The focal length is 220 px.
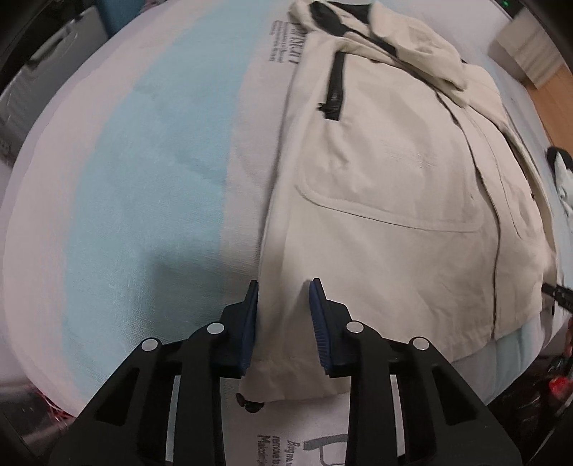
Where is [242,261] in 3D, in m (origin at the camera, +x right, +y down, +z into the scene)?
(-0.025, 0.016, 0.136)

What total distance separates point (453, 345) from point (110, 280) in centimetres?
27.7

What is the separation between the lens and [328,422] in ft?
0.370

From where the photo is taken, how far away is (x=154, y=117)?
0.538ft

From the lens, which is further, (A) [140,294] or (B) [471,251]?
(B) [471,251]

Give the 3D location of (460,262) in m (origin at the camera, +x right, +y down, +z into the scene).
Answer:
(0.155, 0.023, 0.148)

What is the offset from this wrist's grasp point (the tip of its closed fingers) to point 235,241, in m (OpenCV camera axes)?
(-0.031, -0.031, 0.008)

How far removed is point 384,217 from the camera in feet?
0.491

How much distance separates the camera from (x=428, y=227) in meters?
0.152

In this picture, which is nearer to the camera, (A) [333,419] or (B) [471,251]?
(A) [333,419]

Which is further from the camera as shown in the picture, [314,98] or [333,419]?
[314,98]

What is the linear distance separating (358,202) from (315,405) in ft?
0.476

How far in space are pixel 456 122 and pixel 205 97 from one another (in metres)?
0.321

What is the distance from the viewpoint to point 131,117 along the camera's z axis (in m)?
0.162

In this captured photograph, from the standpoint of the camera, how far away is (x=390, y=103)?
0.189m

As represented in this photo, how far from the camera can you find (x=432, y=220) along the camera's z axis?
15.4 centimetres

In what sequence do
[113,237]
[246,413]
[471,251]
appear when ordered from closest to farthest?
[246,413], [113,237], [471,251]

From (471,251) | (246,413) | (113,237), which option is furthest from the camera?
(471,251)

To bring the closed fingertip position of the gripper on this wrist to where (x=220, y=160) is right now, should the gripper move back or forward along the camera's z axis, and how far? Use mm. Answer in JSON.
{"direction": "forward", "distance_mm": 25}

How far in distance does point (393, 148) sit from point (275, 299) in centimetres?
15.9

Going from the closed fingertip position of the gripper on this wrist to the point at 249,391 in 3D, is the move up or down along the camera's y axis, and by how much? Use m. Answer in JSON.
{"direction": "down", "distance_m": 0.052}

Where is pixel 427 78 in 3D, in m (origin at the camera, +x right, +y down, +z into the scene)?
(0.225, -0.245, 0.223)

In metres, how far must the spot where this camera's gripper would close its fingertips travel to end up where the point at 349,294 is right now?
0.042

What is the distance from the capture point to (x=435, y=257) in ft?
0.484

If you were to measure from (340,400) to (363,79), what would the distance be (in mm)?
315

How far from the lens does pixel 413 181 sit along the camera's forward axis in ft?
0.527
